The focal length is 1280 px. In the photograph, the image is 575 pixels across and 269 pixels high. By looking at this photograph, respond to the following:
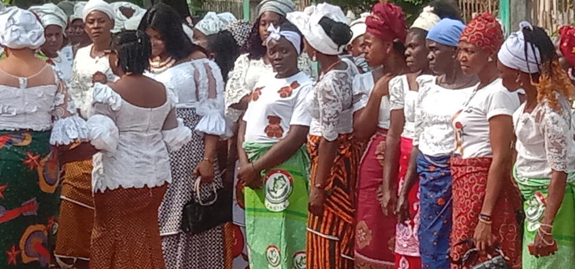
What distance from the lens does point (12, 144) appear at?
6.77 metres

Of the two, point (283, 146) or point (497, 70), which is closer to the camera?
point (497, 70)

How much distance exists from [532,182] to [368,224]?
4.87 ft

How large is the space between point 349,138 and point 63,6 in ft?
19.4

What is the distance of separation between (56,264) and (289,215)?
276cm

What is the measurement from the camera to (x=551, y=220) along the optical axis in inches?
234

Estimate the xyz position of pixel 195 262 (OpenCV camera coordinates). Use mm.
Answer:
(-595, 824, 8222)

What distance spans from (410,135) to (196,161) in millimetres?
1677

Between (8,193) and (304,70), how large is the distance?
3071mm

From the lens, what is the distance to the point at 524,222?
6.23m

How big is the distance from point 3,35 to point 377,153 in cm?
218

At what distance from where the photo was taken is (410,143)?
6.98m

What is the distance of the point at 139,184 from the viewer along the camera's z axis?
706 centimetres

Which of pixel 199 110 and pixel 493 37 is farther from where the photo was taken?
pixel 199 110

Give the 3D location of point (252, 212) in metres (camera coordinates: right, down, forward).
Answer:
(-0.22, 0.48, 7.86)

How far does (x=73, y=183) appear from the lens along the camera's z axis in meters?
9.01

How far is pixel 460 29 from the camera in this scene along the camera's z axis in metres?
6.65

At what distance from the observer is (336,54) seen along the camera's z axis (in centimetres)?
735

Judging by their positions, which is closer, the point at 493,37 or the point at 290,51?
the point at 493,37

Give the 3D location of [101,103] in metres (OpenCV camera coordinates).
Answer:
(-1.02, -0.17, 6.98)

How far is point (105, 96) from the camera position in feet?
22.8
